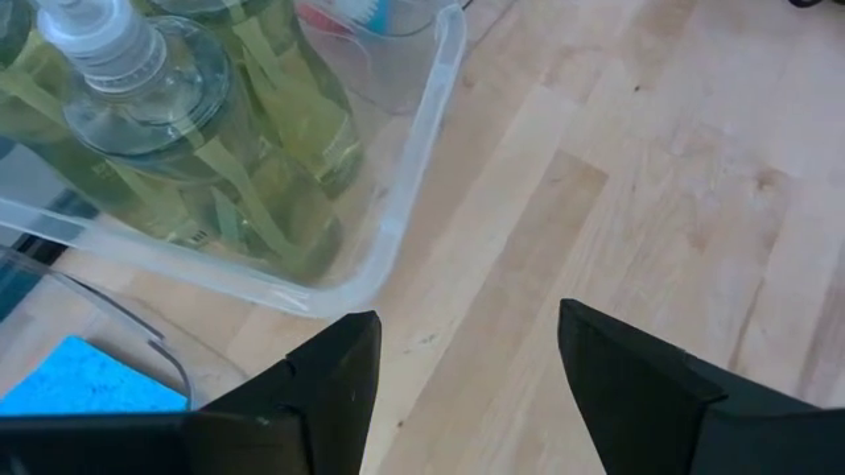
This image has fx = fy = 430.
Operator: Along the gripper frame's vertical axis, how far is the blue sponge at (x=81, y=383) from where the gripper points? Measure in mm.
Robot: Down: 133 mm.
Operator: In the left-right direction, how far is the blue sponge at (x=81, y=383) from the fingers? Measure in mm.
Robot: Left: 245 mm.
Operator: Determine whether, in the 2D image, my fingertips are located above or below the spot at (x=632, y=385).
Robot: Above.
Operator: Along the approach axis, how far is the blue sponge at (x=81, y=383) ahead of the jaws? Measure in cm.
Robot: 14.0 cm.
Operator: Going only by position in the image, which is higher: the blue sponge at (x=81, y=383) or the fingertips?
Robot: The fingertips.
